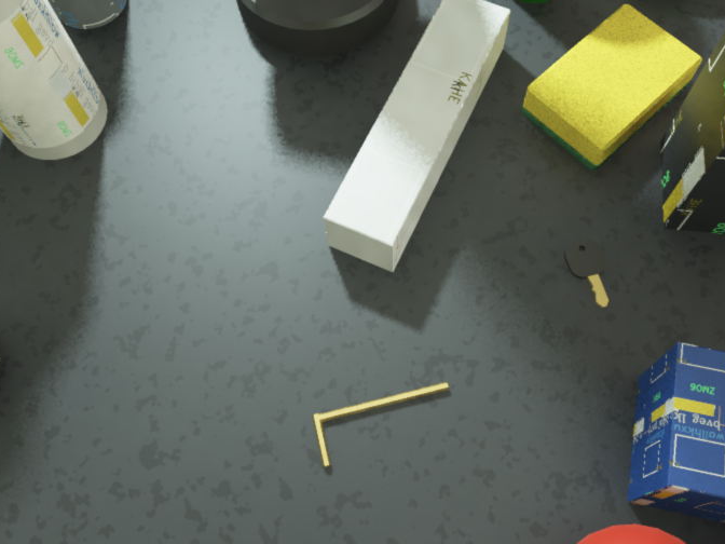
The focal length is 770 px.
Question: Camera distance of the hex key at 365,407 (centimeters)? Leave out the unit.
Answer: 44.3

Question: For this image, determine the depth of the box at 416,132. [centimeters] Leave out the unit.
Answer: 47.1

Question: Which is closer to where the photo was taken from, the spot at 562,411 or the spot at 268,13?
Answer: spot at 562,411

Question: Is the sponge at 610,85 less than 20 cm out from the lens? Answer yes or no.
Answer: no

Question: How much distance separates the camera from the spot at 669,55 (centimeters)? Leave out the unit.
Answer: 50.0

Question: I need to know if the spot at 689,77 is closer than 110 cm to the camera. Answer yes or no.
Answer: yes

